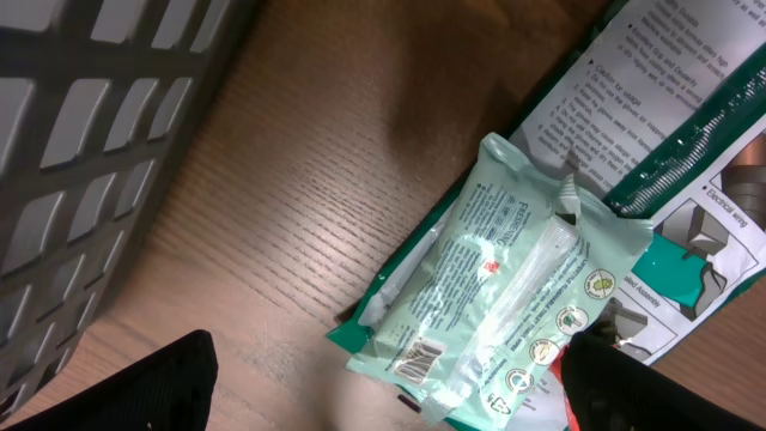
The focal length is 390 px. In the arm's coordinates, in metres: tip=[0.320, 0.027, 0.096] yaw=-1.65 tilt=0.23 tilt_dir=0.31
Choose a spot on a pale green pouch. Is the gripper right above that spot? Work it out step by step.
Pale green pouch: at (517, 275)
Where the gripper would land: (403, 230)
Error right in the picture ≈ 0.050 m
Error up in the picture ≈ -0.008 m
Picture right, in the arm's axes = (cos(yaw), sin(yaw)) = (cos(-1.65), sin(-1.65)) = (-0.079, -0.997)
Picture up, in the arm's axes = (-sin(yaw), cos(yaw)) = (0.997, -0.079)
Move = error right × picture right + error up × picture up = 0.050 × (-0.079, -0.997) + (-0.008) × (0.997, -0.079) = (-0.012, -0.049) m
New position = tip + move = (0.320, 0.027) + (-0.012, -0.049) = (0.308, -0.022) m
Distance to move = √((-0.012)² + (-0.049)²) = 0.050 m
Lined up (within 0.02 m)? 0.050 ≥ 0.02, so no
